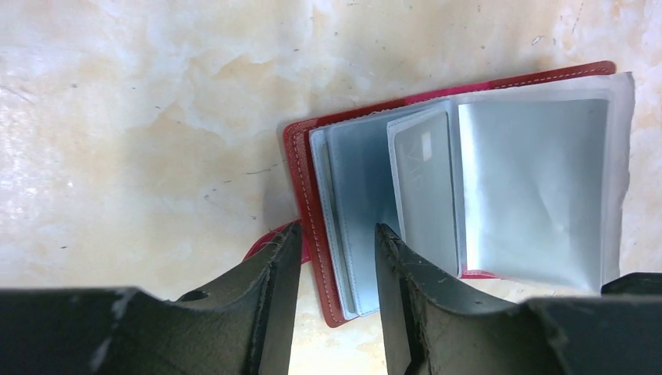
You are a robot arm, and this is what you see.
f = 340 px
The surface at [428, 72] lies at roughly 158 mm from the camera.
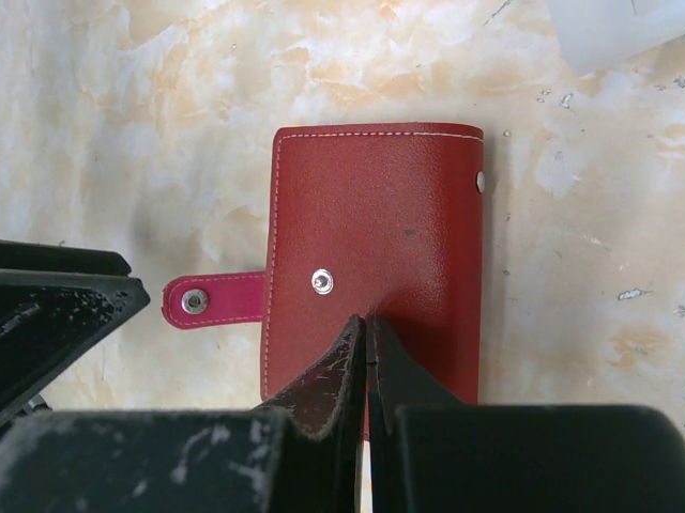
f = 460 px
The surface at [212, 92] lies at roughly 215 mm from the camera.
